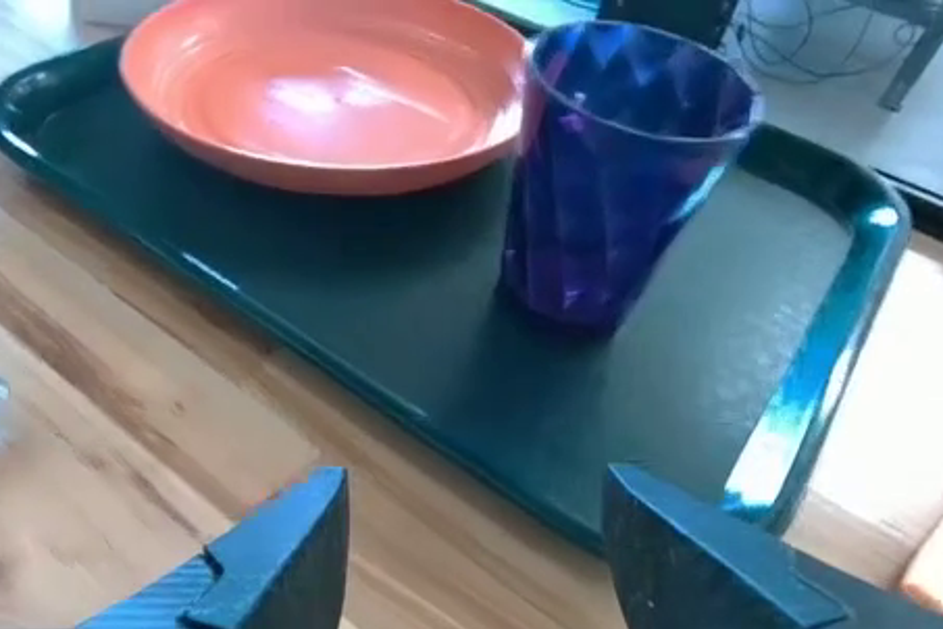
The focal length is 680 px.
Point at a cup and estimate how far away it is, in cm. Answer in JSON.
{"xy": [617, 169], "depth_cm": 25.1}
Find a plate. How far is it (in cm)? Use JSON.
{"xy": [325, 94], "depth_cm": 42.3}
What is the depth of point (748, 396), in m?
0.309
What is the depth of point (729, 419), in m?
0.298
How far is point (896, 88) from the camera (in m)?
2.586
